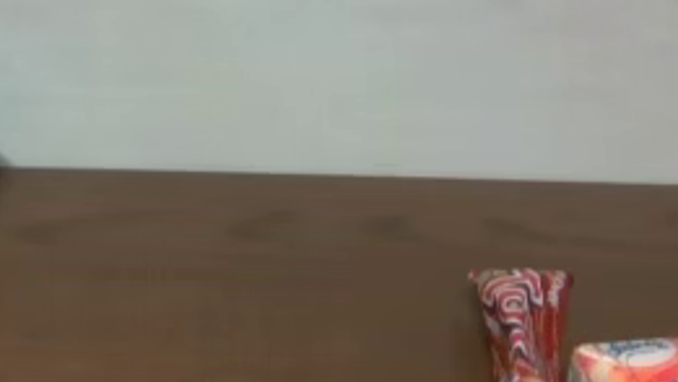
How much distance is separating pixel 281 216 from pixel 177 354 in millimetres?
173

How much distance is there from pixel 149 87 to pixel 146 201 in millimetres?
80

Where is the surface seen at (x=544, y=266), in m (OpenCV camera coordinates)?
(0.119, 0.047, 0.531)

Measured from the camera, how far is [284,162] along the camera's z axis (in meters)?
0.616

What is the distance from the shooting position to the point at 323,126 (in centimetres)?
60.8

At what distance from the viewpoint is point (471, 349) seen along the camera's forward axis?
44.1cm

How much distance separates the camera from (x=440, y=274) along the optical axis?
0.511 m

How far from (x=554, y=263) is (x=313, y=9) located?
22.2 cm

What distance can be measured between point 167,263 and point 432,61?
0.231 metres

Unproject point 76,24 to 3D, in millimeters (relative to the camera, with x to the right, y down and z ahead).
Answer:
(-177, -112, 562)

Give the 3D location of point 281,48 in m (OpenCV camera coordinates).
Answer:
(-0.041, -0.094, 0.583)

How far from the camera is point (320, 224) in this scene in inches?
21.87

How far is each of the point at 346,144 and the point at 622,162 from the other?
19.2cm

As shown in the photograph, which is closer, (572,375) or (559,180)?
(572,375)

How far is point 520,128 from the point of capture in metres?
0.623

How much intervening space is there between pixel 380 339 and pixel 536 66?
252mm

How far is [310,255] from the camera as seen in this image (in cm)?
51.6

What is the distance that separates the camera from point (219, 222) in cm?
54.6

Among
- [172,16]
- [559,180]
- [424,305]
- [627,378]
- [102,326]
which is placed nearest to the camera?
[627,378]

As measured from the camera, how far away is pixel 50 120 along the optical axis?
586 millimetres

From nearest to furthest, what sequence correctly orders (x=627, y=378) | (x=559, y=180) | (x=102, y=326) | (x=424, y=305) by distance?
(x=627, y=378)
(x=102, y=326)
(x=424, y=305)
(x=559, y=180)

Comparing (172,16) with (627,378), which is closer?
(627,378)

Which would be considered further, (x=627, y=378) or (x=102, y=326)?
(x=102, y=326)
